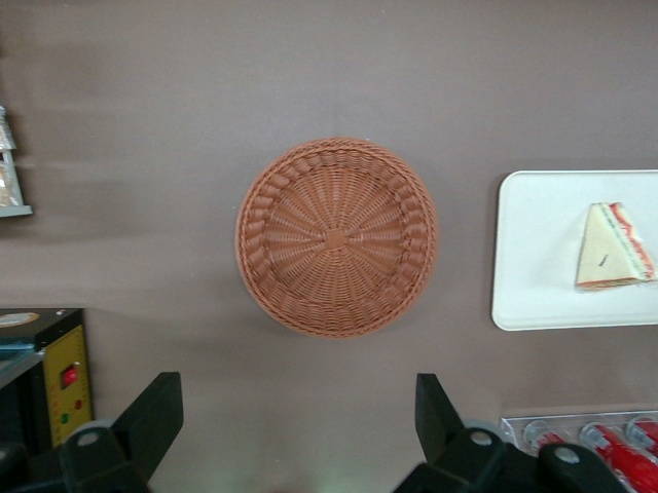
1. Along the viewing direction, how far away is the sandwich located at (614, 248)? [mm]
About 601 mm.
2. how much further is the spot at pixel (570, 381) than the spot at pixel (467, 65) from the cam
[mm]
The gap is 104 mm.
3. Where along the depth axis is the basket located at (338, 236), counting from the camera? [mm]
Maybe 614 mm.
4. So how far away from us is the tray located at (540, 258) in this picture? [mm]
Somewhere near 660 mm.
